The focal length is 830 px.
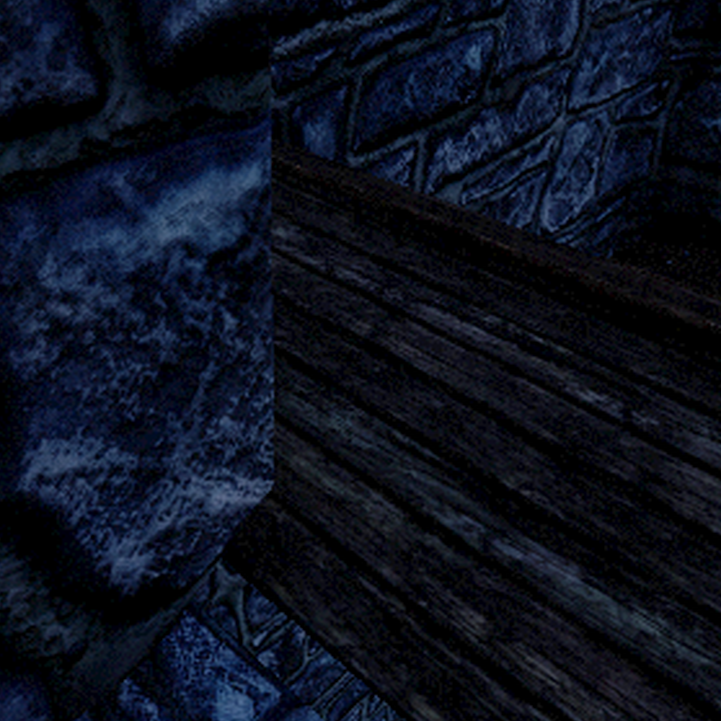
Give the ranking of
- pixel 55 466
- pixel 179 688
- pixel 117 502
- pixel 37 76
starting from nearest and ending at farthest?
pixel 37 76 < pixel 55 466 < pixel 117 502 < pixel 179 688

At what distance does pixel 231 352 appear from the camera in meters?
1.25

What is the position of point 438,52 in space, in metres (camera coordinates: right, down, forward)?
(0.34, -1.49, 4.11)

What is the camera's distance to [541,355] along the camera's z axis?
7.43 feet

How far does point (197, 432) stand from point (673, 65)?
6012 mm

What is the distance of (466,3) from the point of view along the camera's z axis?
4118 mm

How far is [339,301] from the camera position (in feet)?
7.91

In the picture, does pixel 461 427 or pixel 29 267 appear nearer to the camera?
pixel 29 267

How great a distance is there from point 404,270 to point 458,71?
212 cm

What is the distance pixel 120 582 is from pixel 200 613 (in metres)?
0.33

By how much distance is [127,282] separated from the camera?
3.35ft

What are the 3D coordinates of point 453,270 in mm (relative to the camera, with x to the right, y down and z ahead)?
(259, -276, 2589)

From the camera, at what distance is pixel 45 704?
4.17 feet

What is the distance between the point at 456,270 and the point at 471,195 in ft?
8.18

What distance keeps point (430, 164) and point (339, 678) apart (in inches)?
167

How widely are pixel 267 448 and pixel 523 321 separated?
3.71 ft

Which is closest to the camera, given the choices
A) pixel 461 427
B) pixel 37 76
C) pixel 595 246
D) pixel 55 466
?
pixel 37 76

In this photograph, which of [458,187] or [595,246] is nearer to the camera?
[458,187]

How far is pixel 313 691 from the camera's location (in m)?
6.40

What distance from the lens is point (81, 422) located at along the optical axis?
1.06 m

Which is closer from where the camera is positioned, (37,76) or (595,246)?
(37,76)

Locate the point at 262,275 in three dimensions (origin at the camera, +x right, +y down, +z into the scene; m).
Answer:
(-0.16, -0.13, 1.26)

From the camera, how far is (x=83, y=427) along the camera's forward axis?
3.51 ft
